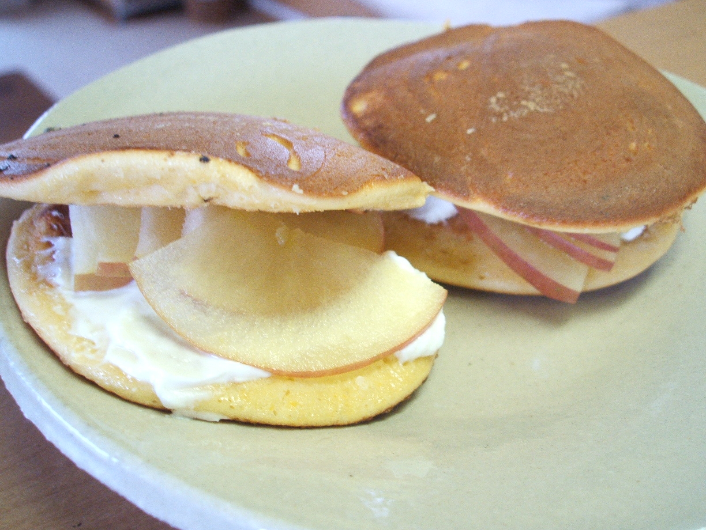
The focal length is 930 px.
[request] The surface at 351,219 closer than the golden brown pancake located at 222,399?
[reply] No
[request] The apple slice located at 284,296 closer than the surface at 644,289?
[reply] Yes
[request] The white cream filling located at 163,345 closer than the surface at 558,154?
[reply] Yes
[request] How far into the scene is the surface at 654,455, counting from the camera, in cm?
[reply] About 18 cm
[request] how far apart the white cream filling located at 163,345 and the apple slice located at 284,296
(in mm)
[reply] About 26 mm
